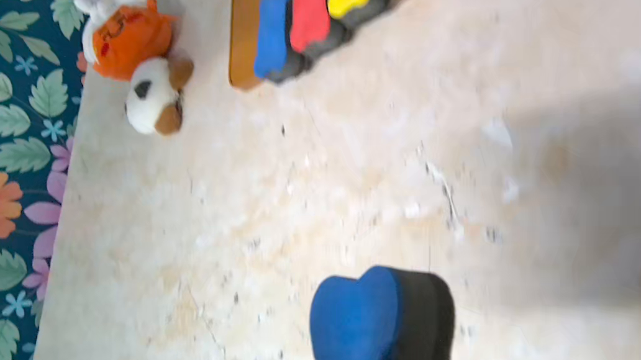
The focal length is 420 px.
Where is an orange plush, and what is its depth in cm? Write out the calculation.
Pixel: (135, 35)
Edges: (99, 73), (160, 13)
Size in pixels = sqrt((160 - 99)^2 + (73 - 13)^2) = 86 px
True size: about 9.1 cm
Distance from the camera = focal length * true size / size in pixels = 420 * 9.1 / 86 = 44.4 cm
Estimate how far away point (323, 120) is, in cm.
30.1
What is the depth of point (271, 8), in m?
0.32
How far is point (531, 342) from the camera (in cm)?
18.9
